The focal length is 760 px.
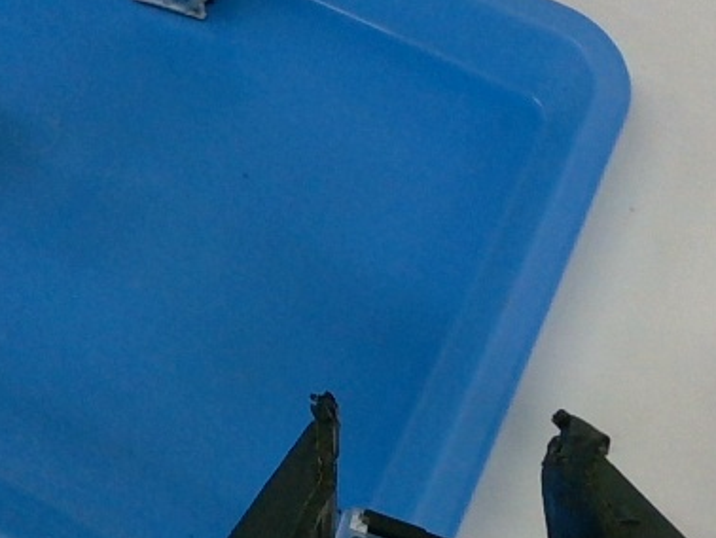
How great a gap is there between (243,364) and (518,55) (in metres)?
0.157

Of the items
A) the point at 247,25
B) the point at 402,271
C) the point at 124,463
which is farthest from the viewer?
the point at 247,25

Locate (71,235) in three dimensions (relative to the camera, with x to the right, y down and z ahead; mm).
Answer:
(-101, -12, 266)

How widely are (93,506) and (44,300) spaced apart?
71 millimetres

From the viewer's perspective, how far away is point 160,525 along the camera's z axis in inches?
9.13

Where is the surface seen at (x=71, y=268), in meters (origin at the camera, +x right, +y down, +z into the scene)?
(-0.099, 0.000, 0.261)

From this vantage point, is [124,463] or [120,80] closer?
[124,463]

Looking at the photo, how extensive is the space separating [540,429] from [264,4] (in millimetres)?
198

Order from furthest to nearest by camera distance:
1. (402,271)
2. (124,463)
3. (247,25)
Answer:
(247,25) → (402,271) → (124,463)

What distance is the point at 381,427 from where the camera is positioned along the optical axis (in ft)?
0.816

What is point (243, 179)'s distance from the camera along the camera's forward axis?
28.0cm

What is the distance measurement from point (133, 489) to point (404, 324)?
10.3cm

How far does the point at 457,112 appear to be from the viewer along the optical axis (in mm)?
298

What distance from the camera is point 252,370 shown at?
25.3 centimetres

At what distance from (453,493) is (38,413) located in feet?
0.437

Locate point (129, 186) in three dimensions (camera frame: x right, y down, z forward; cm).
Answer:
(-8.3, -3.0, 27.5)

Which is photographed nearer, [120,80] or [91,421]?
[91,421]

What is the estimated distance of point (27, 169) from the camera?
0.901ft

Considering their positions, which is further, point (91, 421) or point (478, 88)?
point (478, 88)

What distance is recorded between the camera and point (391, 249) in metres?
0.274

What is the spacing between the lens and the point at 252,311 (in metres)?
0.261

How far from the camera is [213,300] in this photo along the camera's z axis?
0.261 metres

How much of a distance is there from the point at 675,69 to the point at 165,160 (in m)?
0.213
